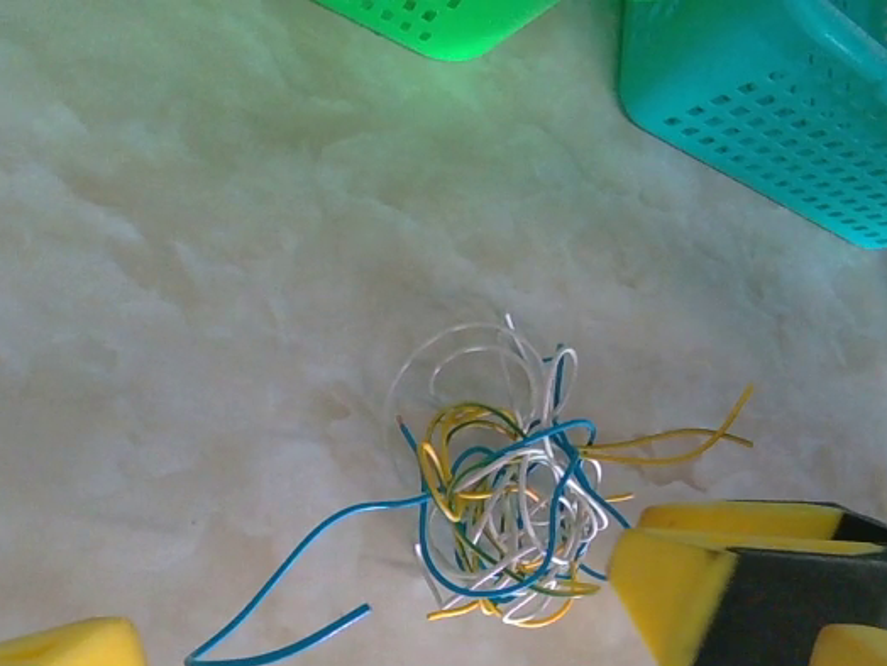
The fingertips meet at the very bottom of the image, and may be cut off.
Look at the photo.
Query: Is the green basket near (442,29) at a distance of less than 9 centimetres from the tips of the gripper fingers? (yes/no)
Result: No
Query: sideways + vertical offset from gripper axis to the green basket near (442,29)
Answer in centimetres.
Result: Left: 1 centimetre / up: 9 centimetres
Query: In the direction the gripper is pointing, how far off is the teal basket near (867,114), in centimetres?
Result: 20 centimetres
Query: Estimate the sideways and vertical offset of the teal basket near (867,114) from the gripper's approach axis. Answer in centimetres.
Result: Right: 15 centimetres, up: 6 centimetres
